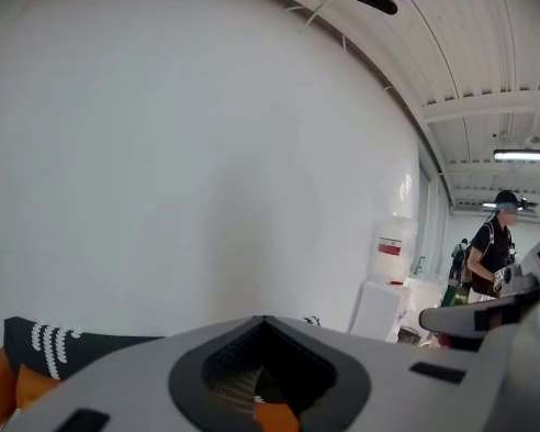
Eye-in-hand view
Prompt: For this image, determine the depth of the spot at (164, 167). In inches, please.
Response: 18.5 inches

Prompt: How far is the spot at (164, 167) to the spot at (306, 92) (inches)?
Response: 29.0 inches

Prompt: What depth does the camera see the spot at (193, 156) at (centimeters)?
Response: 51.4 centimeters

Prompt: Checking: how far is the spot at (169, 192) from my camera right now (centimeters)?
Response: 47.9 centimeters

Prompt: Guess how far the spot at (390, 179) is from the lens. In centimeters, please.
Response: 112.6 centimeters

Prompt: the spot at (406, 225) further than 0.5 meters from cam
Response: yes

